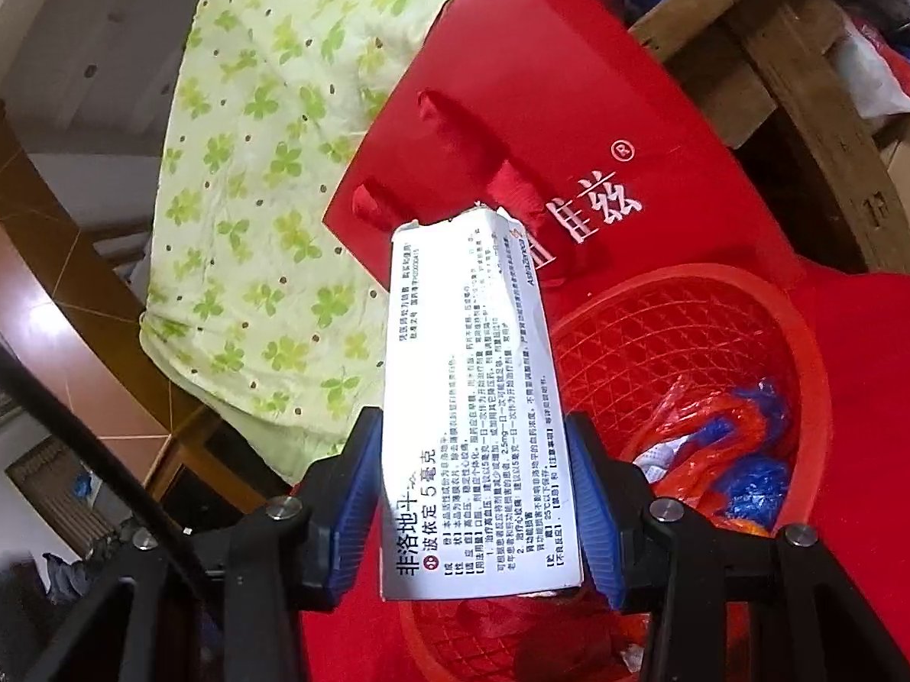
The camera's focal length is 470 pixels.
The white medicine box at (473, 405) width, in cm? 4 centimetres
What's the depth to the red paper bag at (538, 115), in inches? 10 inches
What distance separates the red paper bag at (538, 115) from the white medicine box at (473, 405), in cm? 21 centimetres
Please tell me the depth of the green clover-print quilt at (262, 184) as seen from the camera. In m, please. 1.13 metres
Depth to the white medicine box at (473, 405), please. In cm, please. 11 centimetres
